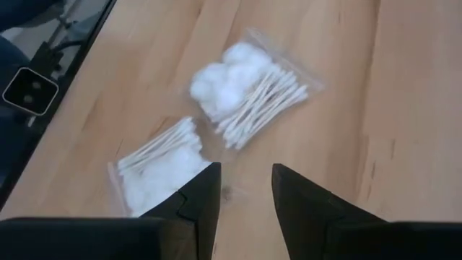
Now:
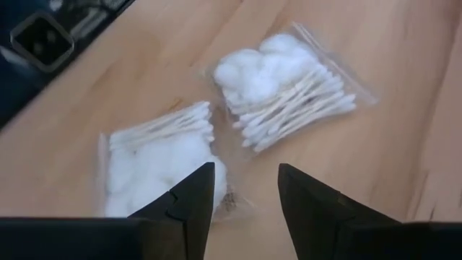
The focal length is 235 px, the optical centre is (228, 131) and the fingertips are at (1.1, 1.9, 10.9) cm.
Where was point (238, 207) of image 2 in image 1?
[233, 196]
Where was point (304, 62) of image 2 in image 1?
[260, 67]
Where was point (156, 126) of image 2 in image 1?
[152, 146]
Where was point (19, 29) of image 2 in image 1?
[8, 88]
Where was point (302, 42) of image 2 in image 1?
[257, 48]
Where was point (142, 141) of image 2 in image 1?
[144, 162]
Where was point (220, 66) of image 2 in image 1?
[193, 83]
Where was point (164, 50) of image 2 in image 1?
[141, 74]
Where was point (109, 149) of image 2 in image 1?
[120, 175]
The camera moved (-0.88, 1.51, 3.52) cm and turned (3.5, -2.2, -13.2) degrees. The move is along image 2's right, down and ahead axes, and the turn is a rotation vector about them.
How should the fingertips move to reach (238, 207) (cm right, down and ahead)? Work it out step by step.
Match in image 1: (233, 196)
Lens distortion: small
With the camera's turn undone = (233, 196) rotated by (-3.5, 2.2, 13.2) degrees = (225, 212)
Shift in x = 225 - 238 = -13 px
Pixels from centre = 225 - 228 = -3 px
Depth = (focal length × move right - pixels from centre × move ahead) / shift = (235 × (-0.88) - (-3) × 3.52) / (-13) = (-206.8 - (-10.56)) / (-13) = -196.24 / (-13) = 15.1 cm
Right of the camera = (x - centre x) × depth / focal length = (238 - 228) × 15.1 / 235 = 0.6 cm
Down from the camera = (y - centre y) × depth / focal length = (207 - 131) × 15.1 / 235 = 4.9 cm
Offset = (right, down, depth) - fingertips = (0.6, 4.9, 15.1) - (1.1, 1.9, 10.9) = (-0.5, 3.0, 4.2) cm
Between the fingers? no
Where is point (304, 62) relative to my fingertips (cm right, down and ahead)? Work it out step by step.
Match in image 1: (260, 67)
Lens distortion: small
With the camera's turn undone = (260, 67) rotated by (-3.5, 2.2, 13.2) degrees = (281, 92)
Shift in y = 92 - 62 = 30 px
Pixels from centre = 92 - 131 = -39 px
Depth = (focal length × move down - pixels from centre × move ahead) / shift = (235 × 1.51 - (-39) × 3.52) / 30 = (354.85 - (-137.28)) / 30 = 492.13 / 30 = 16.4 cm
Right of the camera = (x - centre x) × depth / focal length = (304 - 228) × 16.4 / 235 = 5.3 cm
Down from the camera = (y - centre y) × depth / focal length = (62 - 131) × 16.4 / 235 = -4.8 cm
Offset = (right, down, depth) - fingertips = (5.3, -4.8, 16.4) - (1.1, 1.9, 10.9) = (4.2, -6.7, 5.5) cm
Between the fingers? no
